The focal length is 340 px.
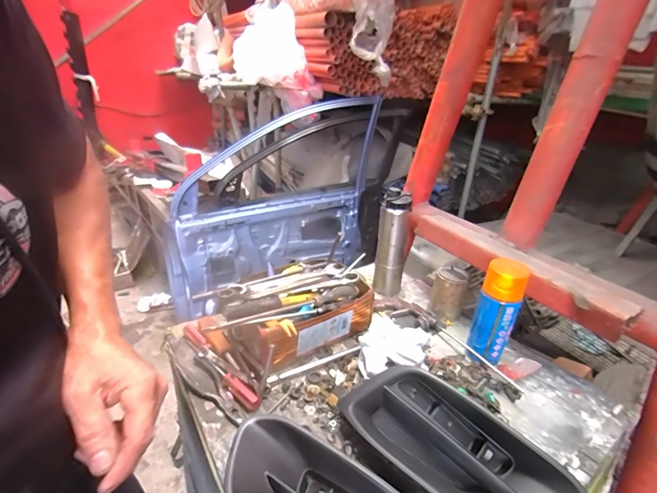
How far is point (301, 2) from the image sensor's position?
166.1 cm

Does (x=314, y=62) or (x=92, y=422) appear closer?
(x=92, y=422)

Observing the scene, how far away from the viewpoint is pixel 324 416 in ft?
1.75

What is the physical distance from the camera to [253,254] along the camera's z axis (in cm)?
158.9

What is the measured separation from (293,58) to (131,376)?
1839 mm

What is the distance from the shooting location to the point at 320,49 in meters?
1.65

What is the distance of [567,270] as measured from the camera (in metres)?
0.64

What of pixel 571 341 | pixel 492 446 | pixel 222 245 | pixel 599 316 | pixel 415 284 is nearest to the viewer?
pixel 492 446

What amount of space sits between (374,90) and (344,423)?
5.321 ft

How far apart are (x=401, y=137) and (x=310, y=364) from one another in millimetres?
2247

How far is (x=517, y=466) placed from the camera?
0.43 meters

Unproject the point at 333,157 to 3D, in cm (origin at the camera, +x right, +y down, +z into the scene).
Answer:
(2.8, -54.6, 210.1)

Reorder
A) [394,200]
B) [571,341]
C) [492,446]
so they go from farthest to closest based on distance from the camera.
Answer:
[571,341]
[394,200]
[492,446]

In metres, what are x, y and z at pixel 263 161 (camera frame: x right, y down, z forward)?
(-0.483, -0.630, 2.553)

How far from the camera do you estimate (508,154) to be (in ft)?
8.12

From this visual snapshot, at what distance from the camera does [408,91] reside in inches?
75.57

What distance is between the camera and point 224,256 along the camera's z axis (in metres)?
1.55

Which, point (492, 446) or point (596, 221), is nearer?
point (492, 446)

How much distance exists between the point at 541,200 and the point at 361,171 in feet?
3.98

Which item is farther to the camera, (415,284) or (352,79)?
(352,79)

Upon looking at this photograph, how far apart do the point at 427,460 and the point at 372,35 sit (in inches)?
61.07

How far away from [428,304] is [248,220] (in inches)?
40.68

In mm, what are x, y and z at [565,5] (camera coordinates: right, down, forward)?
(1109, -1129, 1606)
